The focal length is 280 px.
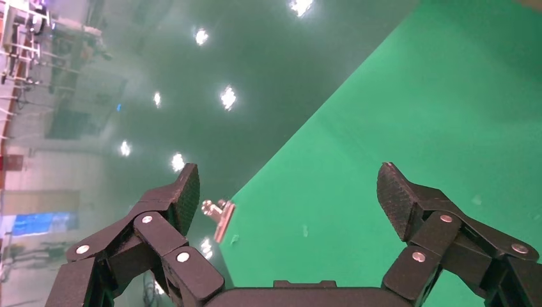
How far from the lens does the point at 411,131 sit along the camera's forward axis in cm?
28.6

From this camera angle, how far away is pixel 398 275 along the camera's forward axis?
77 millimetres

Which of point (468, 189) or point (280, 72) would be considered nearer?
point (468, 189)

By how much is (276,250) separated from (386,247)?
0.155 metres

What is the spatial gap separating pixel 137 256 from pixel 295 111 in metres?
0.331

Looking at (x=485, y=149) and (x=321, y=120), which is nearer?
(x=485, y=149)

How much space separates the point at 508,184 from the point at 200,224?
451mm

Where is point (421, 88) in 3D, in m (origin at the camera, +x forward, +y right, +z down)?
(0.283, 0.153, -0.071)

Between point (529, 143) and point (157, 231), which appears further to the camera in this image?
point (529, 143)

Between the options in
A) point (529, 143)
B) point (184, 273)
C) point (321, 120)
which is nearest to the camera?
point (184, 273)

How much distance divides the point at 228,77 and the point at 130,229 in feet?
1.506

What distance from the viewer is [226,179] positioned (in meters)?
0.508

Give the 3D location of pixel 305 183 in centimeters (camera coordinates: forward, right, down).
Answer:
(36.9, 4.5, 3.6)

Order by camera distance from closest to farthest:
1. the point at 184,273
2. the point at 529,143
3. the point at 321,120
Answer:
the point at 184,273
the point at 529,143
the point at 321,120

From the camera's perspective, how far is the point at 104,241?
0.313 feet

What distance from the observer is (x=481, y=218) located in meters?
0.245

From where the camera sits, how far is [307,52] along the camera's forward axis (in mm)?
397

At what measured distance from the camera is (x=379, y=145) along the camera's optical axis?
30.7 centimetres

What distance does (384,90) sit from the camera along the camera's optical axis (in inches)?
12.11

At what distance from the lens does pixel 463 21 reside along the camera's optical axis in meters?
0.261

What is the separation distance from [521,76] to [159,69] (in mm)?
752

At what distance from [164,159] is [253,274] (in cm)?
38.9

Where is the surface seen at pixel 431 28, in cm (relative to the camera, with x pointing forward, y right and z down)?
(27.9, 16.2, -13.0)
